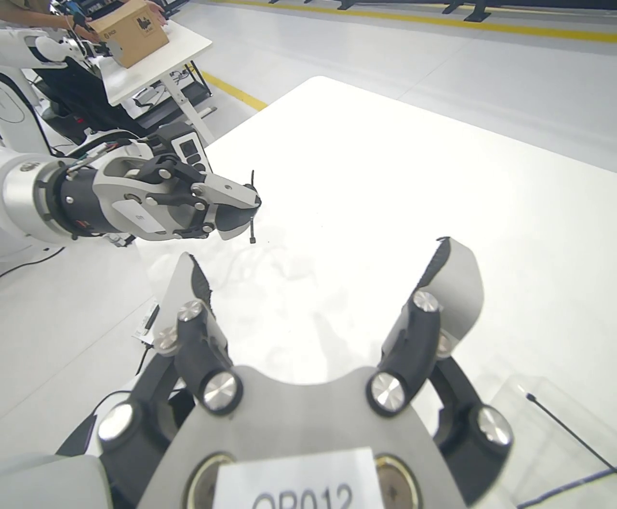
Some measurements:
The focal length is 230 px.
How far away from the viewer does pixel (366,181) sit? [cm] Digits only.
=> 36.5
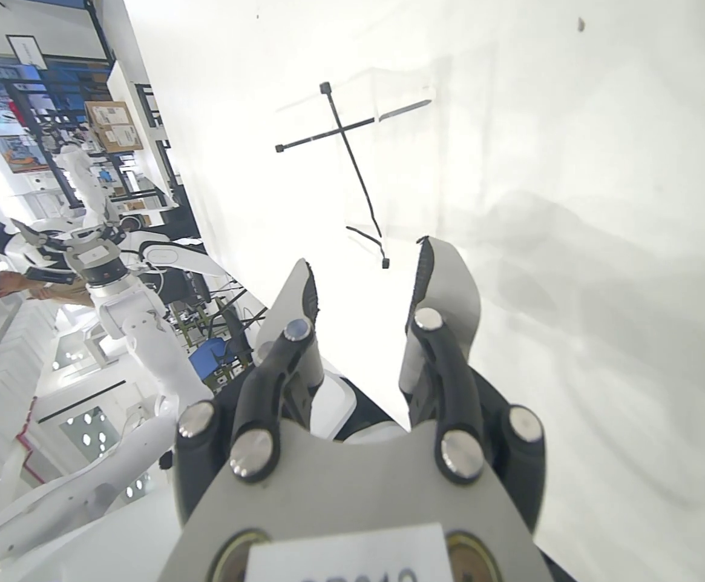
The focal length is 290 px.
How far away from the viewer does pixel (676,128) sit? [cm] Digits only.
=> 7.3
